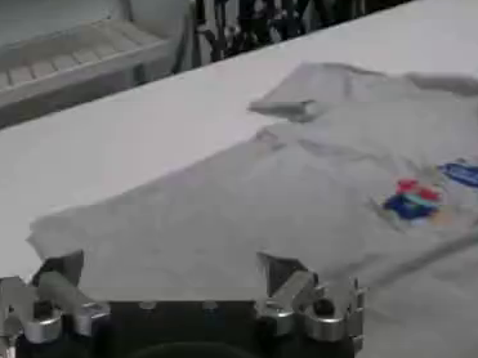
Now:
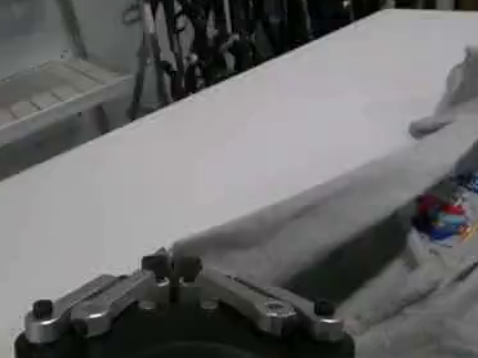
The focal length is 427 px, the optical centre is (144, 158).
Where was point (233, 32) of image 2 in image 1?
[282, 8]
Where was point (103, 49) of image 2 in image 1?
[150, 13]
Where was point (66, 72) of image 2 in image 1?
[109, 32]
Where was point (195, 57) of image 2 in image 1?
[238, 28]
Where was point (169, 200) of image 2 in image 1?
[168, 151]
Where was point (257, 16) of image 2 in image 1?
out of view
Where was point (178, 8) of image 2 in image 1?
out of view
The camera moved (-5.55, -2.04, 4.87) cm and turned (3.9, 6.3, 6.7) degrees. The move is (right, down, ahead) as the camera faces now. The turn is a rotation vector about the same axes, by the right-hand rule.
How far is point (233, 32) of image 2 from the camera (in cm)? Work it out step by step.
In image 1: (282, 8)
Lens distortion: small
Corrected for the turn = (282, 8) rotated by (-3.9, -6.3, -6.7) degrees = (214, 32)
Disparity in x = 214 - 233 = -19 px
Pixels from centre = 214 - 144 = 70 px
Depth = (focal length * move right - pixels from centre * move ahead) / disparity = (427 * (-5.55) - 70 * 4.87) / (-19) = (-2369.85 - 340.9) / (-19) = -2710.75 / (-19) = 142.7 cm
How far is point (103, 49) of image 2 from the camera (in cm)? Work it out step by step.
In image 1: (150, 13)
Lens distortion: small
Corrected for the turn = (150, 13) rotated by (-3.9, -6.3, -6.7) degrees = (88, 47)
Disparity in x = 88 - 103 = -15 px
Pixels from centre = 88 - 144 = -56 px
Depth = (focal length * move right - pixels from centre * move ahead) / disparity = (427 * (-5.55) - (-56) * 4.87) / (-15) = (-2369.85 - (-272.72)) / (-15) = -2097.13 / (-15) = 139.8 cm
